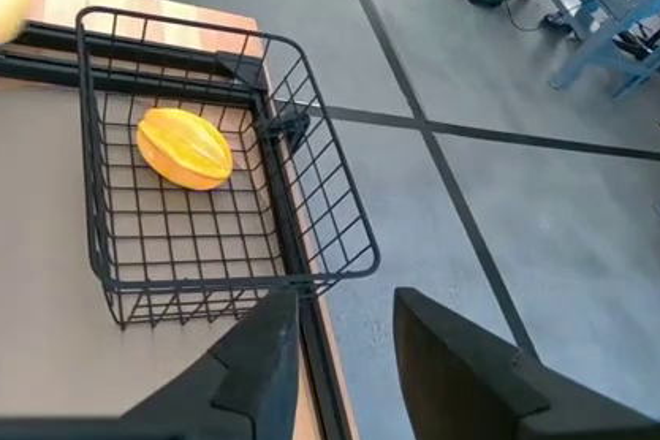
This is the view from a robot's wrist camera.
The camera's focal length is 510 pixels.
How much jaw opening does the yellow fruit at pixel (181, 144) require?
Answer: The breadth of the yellow fruit at pixel (181, 144) is about 101 millimeters.
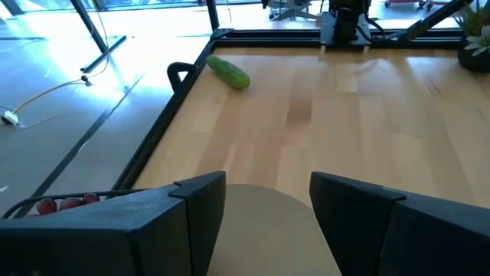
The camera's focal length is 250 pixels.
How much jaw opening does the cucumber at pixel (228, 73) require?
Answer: The breadth of the cucumber at pixel (228, 73) is about 46 millimeters.
